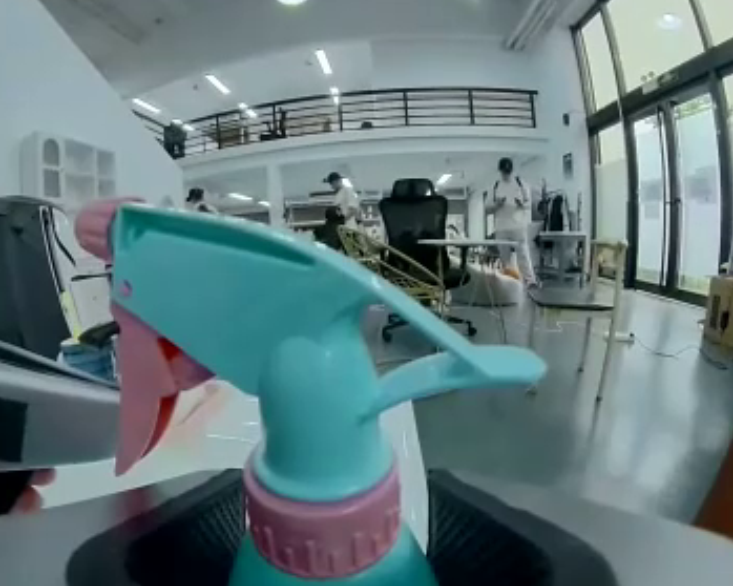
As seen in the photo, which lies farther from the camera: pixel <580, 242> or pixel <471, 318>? pixel <580, 242>
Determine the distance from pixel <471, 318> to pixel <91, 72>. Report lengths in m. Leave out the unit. 4.54
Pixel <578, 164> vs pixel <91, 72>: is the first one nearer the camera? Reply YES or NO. NO
